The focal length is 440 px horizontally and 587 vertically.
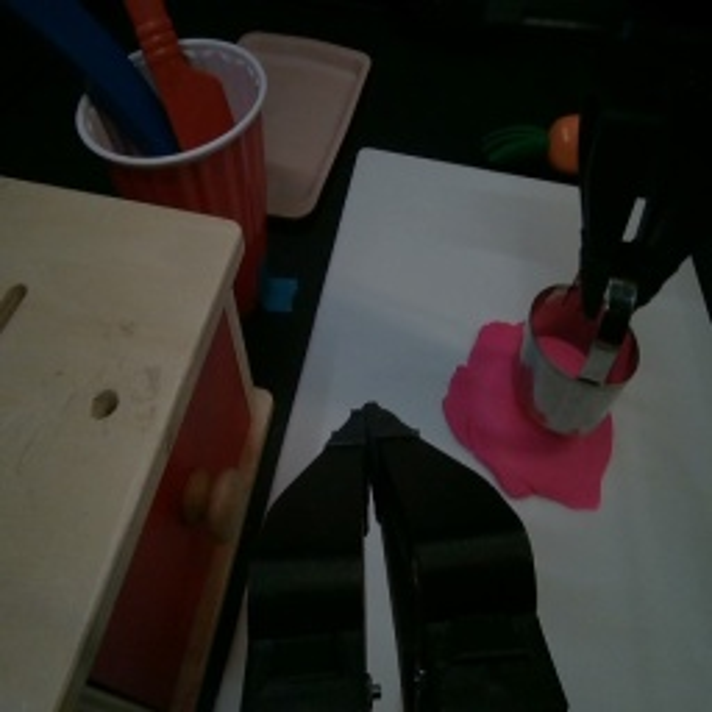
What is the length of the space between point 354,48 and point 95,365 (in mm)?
434

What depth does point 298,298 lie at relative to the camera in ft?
0.997

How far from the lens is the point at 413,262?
320 mm

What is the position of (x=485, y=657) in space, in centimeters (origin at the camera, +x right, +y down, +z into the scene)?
(2.0, 3.5, 6.8)

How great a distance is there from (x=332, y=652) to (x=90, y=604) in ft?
0.255

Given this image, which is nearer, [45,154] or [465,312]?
[465,312]

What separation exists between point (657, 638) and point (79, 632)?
0.774 ft

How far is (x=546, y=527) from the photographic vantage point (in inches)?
8.92

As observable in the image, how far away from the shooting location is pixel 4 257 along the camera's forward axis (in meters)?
0.165

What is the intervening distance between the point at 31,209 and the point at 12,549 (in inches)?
4.47

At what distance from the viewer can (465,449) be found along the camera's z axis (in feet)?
0.818

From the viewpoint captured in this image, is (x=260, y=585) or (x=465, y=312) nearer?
(x=260, y=585)

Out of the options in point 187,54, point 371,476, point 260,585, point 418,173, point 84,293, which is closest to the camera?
point 260,585

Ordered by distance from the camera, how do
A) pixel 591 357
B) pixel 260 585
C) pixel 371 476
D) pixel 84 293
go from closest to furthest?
1. pixel 260 585
2. pixel 371 476
3. pixel 84 293
4. pixel 591 357

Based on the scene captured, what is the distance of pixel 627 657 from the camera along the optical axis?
19.9cm

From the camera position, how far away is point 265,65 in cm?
46.0

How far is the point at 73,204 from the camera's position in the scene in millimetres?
180

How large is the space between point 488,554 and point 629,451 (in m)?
0.223

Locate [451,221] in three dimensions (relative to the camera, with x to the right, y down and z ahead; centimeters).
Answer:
(7.3, -8.3, 34.3)

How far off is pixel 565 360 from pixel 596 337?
0.081ft

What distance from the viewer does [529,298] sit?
12.00 inches

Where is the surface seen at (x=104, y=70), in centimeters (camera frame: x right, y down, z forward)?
(-12.8, -10.9, 21.6)
